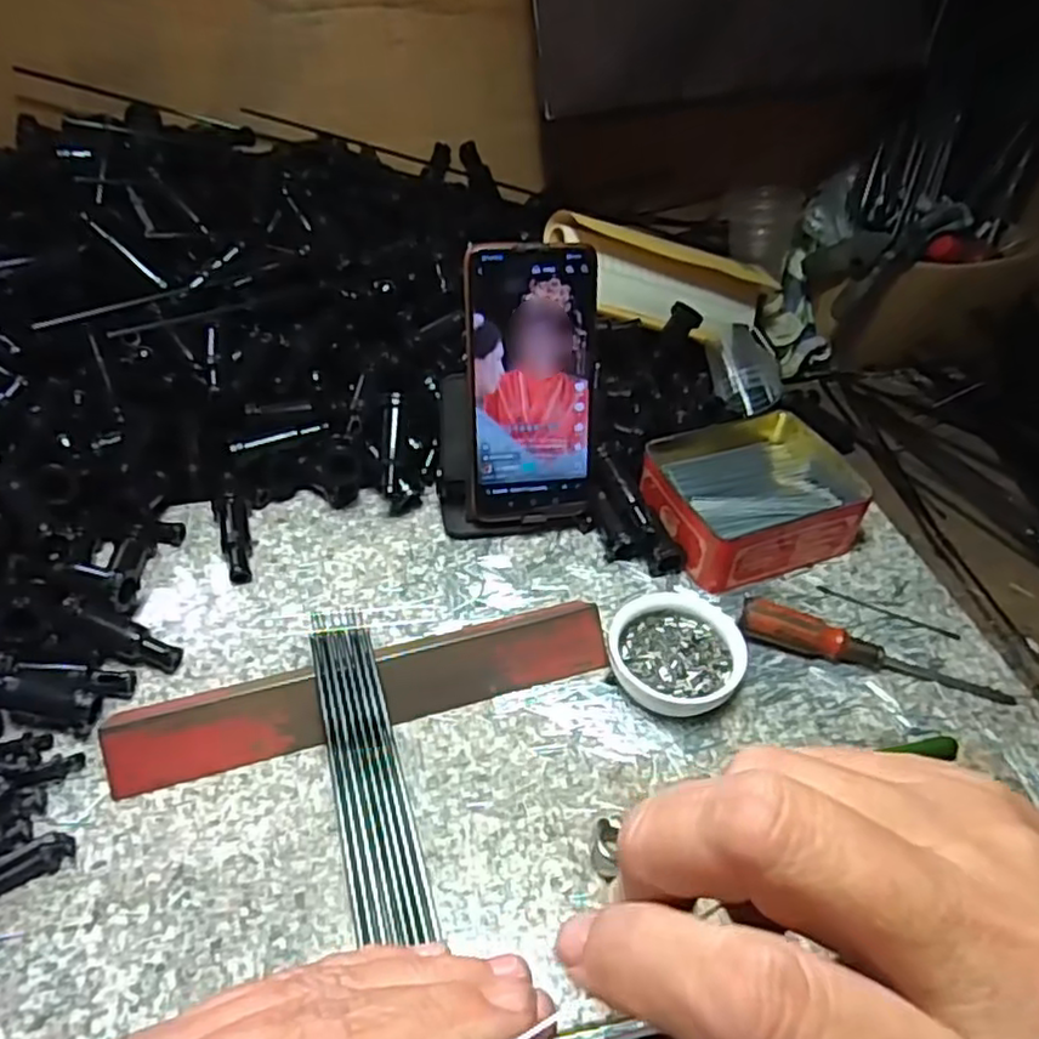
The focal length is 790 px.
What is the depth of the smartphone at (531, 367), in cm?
48.0
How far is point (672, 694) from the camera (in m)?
0.425
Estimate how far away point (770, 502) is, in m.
0.500
